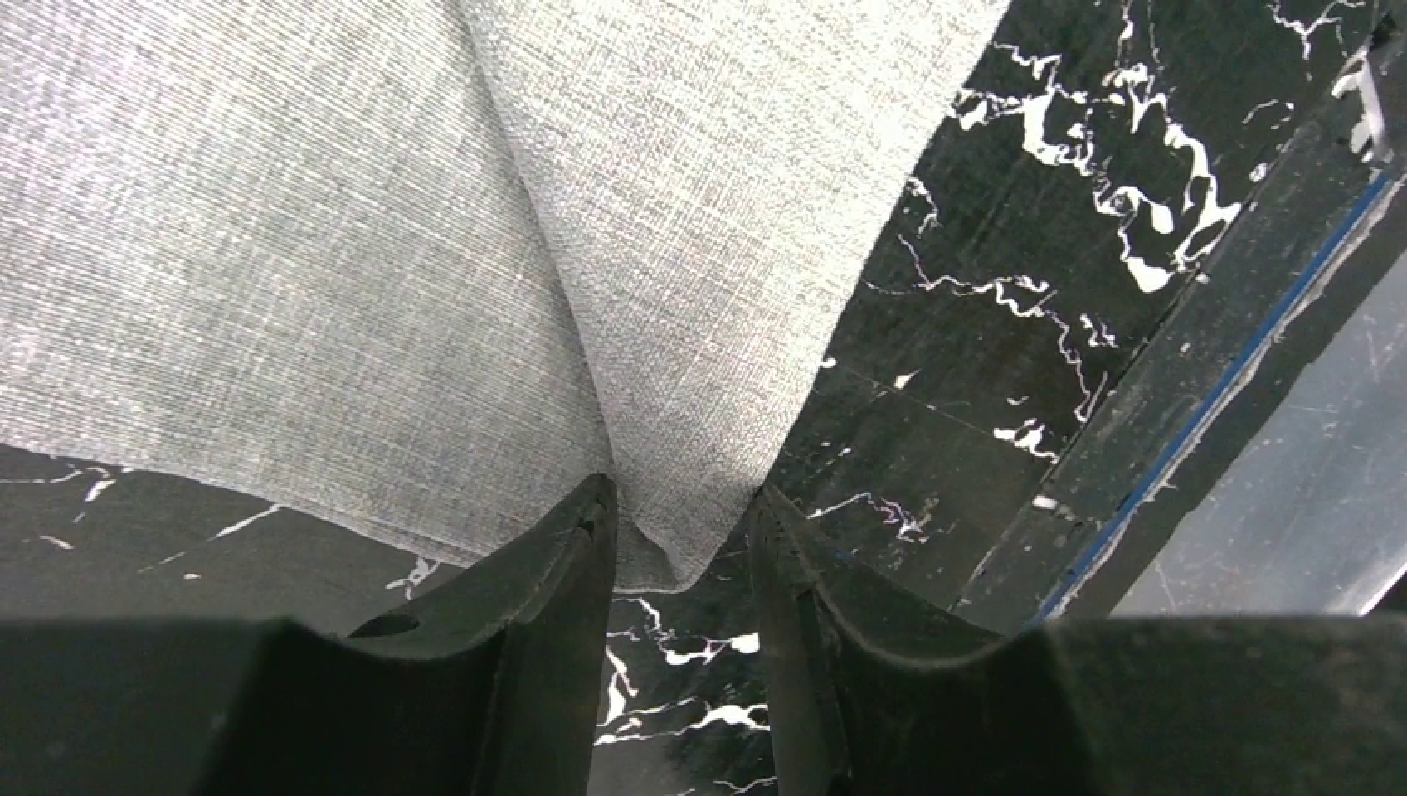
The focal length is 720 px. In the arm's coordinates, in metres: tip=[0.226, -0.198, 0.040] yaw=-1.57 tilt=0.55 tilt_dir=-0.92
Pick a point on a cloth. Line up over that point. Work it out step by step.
Cloth: at (437, 247)
Spot straight below the gripper: (678, 489)
Offset right in the picture: about -0.037 m
Offset up in the picture: about 0.052 m
Picture right, in the arm's axes = (cos(yaw), sin(yaw)) = (cos(-1.57), sin(-1.57)) = (0.001, -1.000)
Picture up, in the arm's axes = (-sin(yaw), cos(yaw)) = (1.000, 0.001)
Move = offset right * picture right + offset up * picture up = -0.037 * (0.001, -1.000) + 0.052 * (1.000, 0.001) = (0.052, 0.037) m
Goal = tip + move = (0.226, -0.198) + (0.052, 0.037) = (0.278, -0.161) m
Length of the move = sqrt(0.052^2 + 0.037^2) = 0.064 m
Lined up to begin with (within 0.02 m)? 0.064 >= 0.02, so no
